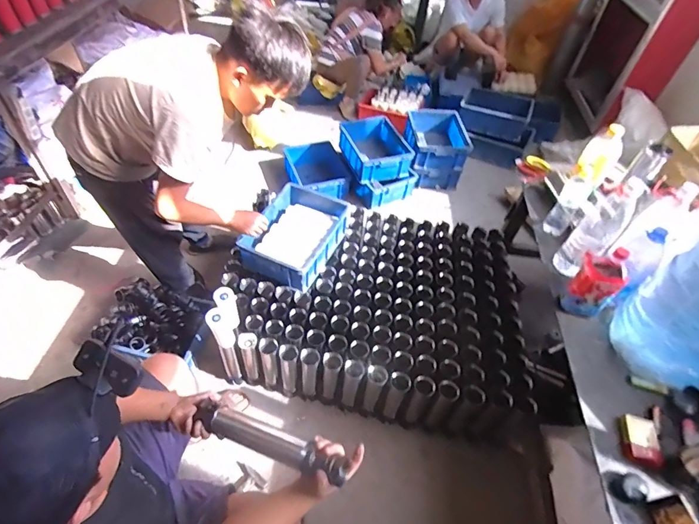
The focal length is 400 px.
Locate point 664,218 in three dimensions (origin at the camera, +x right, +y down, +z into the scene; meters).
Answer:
(0.811, -0.113, 1.157)

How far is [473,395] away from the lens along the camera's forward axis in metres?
1.372

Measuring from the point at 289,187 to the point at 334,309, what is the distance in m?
0.607

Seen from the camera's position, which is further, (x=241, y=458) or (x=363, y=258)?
(x=363, y=258)

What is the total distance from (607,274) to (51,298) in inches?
87.38

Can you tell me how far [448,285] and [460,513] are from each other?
0.780m

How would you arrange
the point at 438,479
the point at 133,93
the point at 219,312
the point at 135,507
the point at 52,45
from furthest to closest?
the point at 52,45, the point at 438,479, the point at 219,312, the point at 133,93, the point at 135,507

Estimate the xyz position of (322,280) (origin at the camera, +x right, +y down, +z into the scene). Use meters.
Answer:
(-0.112, 0.075, 1.612)

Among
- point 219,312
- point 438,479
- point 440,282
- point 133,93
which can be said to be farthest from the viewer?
point 440,282

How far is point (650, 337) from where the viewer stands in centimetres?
105.9

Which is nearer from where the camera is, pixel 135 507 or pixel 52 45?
pixel 135 507

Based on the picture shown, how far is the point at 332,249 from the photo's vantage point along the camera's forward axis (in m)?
1.724

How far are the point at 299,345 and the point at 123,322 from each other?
761mm

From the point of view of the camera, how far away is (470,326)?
154.4 cm

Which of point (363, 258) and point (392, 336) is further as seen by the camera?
point (363, 258)

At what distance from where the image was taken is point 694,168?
154.9 centimetres

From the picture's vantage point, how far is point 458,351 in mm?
1453

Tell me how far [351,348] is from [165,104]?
0.956m

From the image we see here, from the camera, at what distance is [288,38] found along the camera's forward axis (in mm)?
978

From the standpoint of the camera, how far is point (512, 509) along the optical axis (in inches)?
53.78

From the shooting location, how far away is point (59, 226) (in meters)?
2.090

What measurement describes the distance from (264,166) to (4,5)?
5.093ft

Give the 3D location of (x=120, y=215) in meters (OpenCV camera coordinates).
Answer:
(-0.845, -0.171, 1.401)
